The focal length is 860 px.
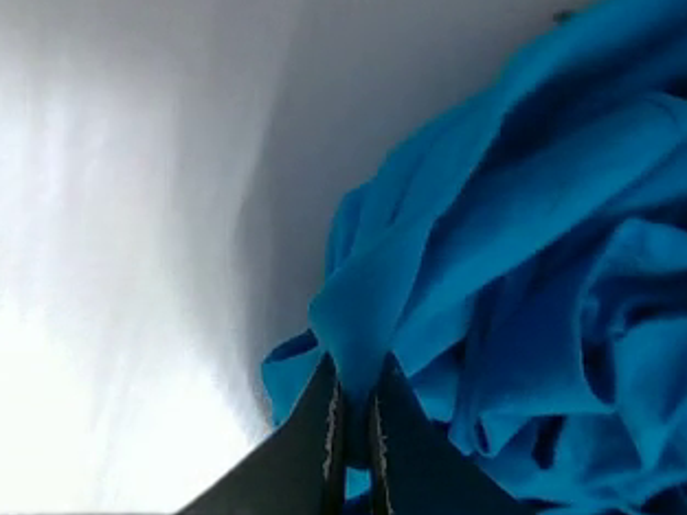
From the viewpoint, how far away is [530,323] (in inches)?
7.53

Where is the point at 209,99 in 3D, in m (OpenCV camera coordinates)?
(-0.026, -0.031, 0.166)

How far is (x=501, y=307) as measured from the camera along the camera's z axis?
19.3 centimetres

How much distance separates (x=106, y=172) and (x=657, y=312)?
12.9cm

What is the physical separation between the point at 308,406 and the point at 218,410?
107 mm

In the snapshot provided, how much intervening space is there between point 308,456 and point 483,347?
0.11 metres

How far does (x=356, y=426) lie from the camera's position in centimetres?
11.0

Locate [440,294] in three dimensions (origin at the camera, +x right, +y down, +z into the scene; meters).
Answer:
(0.020, 0.008, 0.173)

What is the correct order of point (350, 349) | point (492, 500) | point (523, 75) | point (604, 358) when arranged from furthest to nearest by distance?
1. point (604, 358)
2. point (523, 75)
3. point (350, 349)
4. point (492, 500)

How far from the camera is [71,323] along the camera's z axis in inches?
7.41

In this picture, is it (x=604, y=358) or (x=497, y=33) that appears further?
(x=604, y=358)

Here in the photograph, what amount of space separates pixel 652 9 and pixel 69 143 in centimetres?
12.0

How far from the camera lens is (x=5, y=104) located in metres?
0.15

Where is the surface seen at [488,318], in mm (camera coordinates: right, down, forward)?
(33, 14, 194)

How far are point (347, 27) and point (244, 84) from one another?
0.075 feet

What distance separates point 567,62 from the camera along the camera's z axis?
0.17 m

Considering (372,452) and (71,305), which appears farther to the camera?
(71,305)

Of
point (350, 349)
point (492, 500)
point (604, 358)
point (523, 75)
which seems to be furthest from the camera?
point (604, 358)

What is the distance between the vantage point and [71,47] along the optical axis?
0.15 metres

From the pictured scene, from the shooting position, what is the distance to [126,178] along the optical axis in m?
0.17

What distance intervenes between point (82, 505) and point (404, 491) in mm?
164

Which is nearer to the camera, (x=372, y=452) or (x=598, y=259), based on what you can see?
(x=372, y=452)

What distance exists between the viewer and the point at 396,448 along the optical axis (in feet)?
0.32
